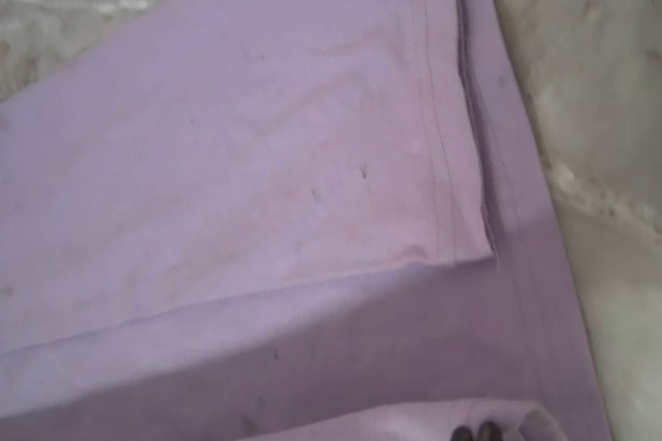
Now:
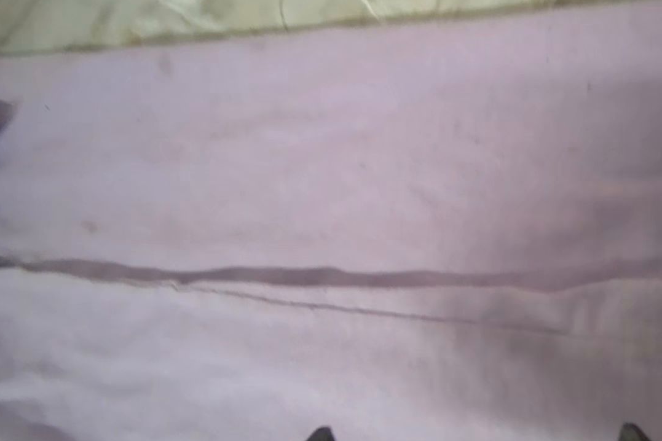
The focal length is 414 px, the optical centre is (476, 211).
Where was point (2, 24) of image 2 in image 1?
out of view
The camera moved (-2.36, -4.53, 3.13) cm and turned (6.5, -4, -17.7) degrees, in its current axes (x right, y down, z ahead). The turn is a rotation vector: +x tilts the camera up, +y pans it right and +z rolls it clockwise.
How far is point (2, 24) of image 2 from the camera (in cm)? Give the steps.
Match in image 1: out of view, so can't triangulate
Depth ≈ 31.5 cm
